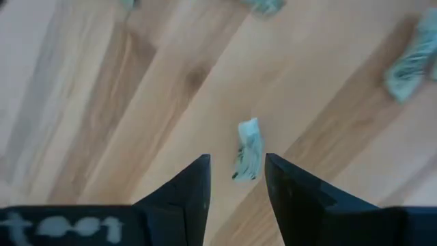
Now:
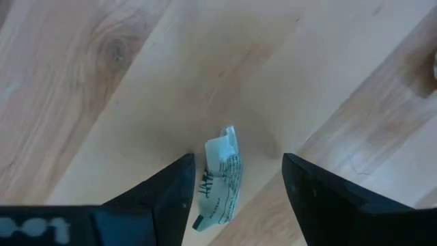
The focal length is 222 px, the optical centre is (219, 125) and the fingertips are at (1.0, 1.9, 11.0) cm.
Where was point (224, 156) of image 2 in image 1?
[251, 134]
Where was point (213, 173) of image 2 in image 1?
[244, 145]
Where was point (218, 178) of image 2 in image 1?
[248, 148]
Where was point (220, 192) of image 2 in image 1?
[249, 157]
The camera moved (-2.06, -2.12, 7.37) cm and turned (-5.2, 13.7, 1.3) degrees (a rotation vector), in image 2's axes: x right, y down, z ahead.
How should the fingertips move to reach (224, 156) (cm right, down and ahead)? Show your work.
In image 1: (251, 134)
Lens distortion: small
Without the rotation = (251, 134) rotated by (5.2, -13.7, -1.3) degrees = (198, 114)
Parallax in y = 114 − 156 = -42 px
Pixels from centre = 114 − 125 = -11 px
Depth = (focal length × move down − pixels from centre × move ahead) / parallax = (222 × (-2.12) − (-11) × 7.37) / (-42) = (-470.64 − (-81.07)) / (-42) = -389.57 / (-42) = 9.3 cm
Right of the camera = (x − centre x) × depth / focal length = (224 − 219) × 9.3 / 222 = 0.2 cm
Down from the camera = (y − centre y) × depth / focal length = (156 − 125) × 9.3 / 222 = 1.3 cm
Offset = (right, down, depth) − fingertips = (0.2, 1.3, 9.3) − (1.0, 1.9, 11.0) = (-0.8, -0.6, -1.7) cm
Between the fingers? maybe
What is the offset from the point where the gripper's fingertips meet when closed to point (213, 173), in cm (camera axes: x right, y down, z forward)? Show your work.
In image 1: (244, 145)
Lens distortion: small
Without the rotation = (244, 145) rotated by (5.2, -13.7, -1.3) degrees = (191, 125)
Parallax in y = 125 − 173 = -48 px
Pixels from centre = 125 − 125 = 0 px
Depth = (focal length × move down − pixels from centre × move ahead) / parallax = (222 × (-2.12) − 0 × 7.37) / (-48) = (-470.64 − 0) / (-48) = -470.64 / (-48) = 9.8 cm
Right of the camera = (x − centre x) × depth / focal length = (213 − 219) × 9.8 / 222 = -0.3 cm
Down from the camera = (y − centre y) × depth / focal length = (173 − 125) × 9.8 / 222 = 2.1 cm
Offset = (right, down, depth) − fingertips = (-0.3, 2.1, 9.8) − (1.0, 1.9, 11.0) = (-1.3, 0.2, -1.2) cm
Between the fingers? yes
